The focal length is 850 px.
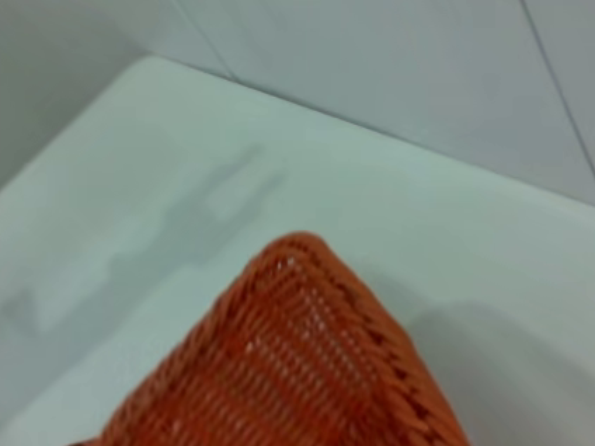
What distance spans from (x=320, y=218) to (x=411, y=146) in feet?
0.28

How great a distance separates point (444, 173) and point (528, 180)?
6.8cm

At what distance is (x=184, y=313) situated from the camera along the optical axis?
2.124ft

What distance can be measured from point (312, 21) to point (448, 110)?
109 millimetres

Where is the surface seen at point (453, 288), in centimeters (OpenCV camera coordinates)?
(9.4, 3.9, 51.0)

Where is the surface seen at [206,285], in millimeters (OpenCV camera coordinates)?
(-70, 49, 660)

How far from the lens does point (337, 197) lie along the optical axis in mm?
621

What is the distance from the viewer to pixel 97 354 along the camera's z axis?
2.255 ft

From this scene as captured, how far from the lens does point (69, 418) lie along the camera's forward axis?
0.66 metres

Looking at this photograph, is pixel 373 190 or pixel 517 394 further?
pixel 373 190

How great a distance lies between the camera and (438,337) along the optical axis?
19.45 inches

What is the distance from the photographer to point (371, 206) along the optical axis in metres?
0.59

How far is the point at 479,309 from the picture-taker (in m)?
0.49

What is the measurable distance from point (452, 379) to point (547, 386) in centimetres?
5.5

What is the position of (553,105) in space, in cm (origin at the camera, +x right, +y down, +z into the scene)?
(12.7, -5.8, 42.2)

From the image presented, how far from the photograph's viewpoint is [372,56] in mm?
523

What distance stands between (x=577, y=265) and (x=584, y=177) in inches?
1.94

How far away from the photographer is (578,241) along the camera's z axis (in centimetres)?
47.9

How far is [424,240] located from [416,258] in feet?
0.05

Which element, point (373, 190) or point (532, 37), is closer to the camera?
point (532, 37)
